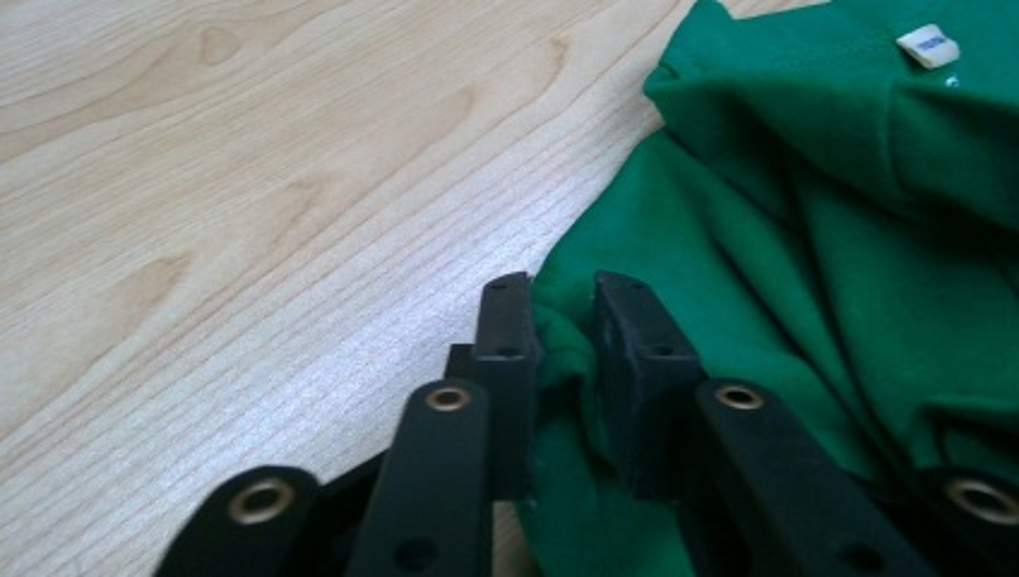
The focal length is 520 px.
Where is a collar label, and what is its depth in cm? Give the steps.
Pixel: (928, 44)
Endpoints: (913, 32), (947, 62)
Apparent size = sqrt((947 - 913)^2 + (62 - 32)^2) = 45 px
Real size: about 1.2 cm
Depth = focal length * real size / apparent size = 520 * 1.2 / 45 = 13.9 cm
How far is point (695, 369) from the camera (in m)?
0.071
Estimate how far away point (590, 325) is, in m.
0.097
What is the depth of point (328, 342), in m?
0.111
